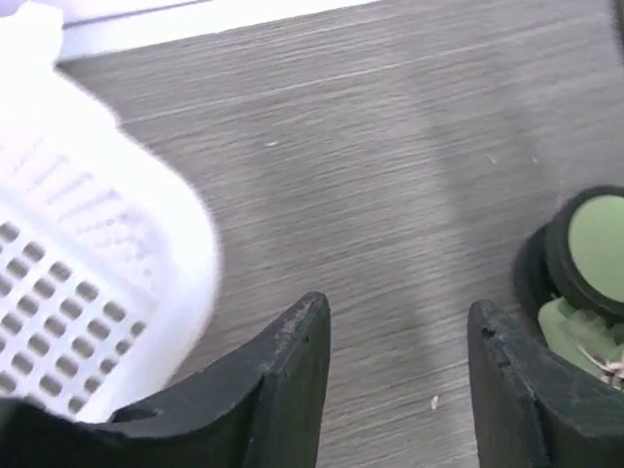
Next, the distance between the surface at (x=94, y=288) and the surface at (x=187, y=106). 9.8cm
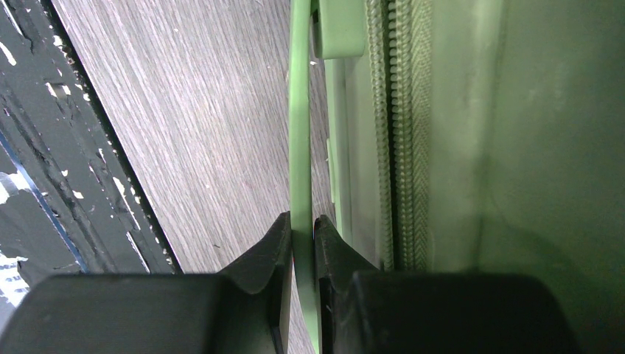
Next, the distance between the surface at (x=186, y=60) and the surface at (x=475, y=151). 17.2cm
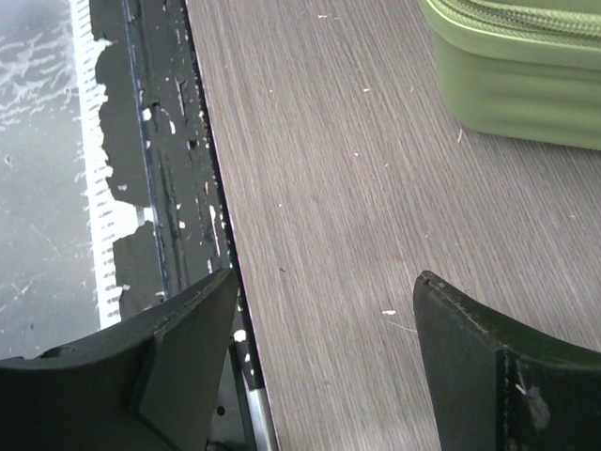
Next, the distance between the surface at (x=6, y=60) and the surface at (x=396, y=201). 46.1cm
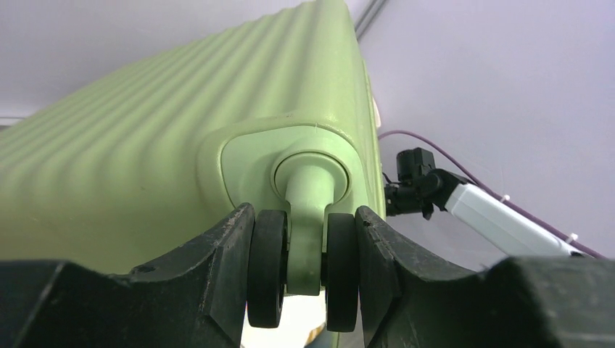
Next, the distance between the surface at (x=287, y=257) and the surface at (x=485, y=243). 69.5cm
